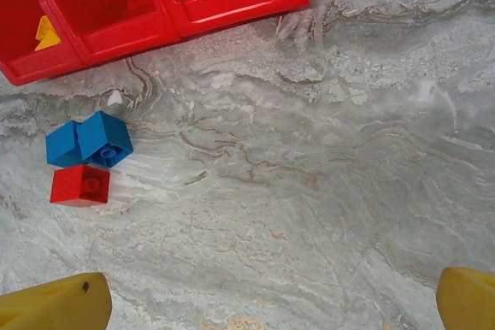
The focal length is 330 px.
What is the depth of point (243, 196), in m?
0.265
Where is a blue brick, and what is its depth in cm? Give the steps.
Pixel: (103, 134)
Endpoints: (97, 112), (110, 167)
Apparent span = √((110 − 97)² + (167 − 112)²) = 57 px
Physical span ≈ 5.4 cm
Distance from the camera = focal length × physical span ÷ apparent span = 330 × 5.4 ÷ 57 = 31.3 cm
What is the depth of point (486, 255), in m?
0.192
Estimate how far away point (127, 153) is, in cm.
32.3
